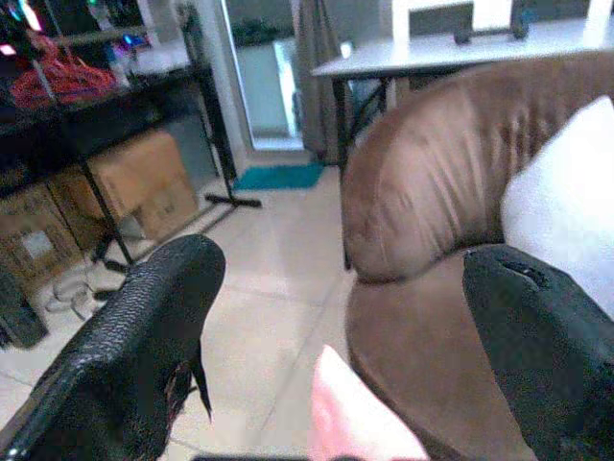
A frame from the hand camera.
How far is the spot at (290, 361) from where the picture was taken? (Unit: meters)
1.138 meters, roughly.
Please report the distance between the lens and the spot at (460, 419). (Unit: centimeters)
It's roughly 53.0 centimeters from the lens.
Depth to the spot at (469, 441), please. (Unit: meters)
Roughly 0.514 meters from the viewpoint.
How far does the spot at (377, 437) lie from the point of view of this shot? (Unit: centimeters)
55.8 centimeters, roughly.
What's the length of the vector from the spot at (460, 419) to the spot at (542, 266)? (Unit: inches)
~21.0 inches
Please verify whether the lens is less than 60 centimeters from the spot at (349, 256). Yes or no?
No.
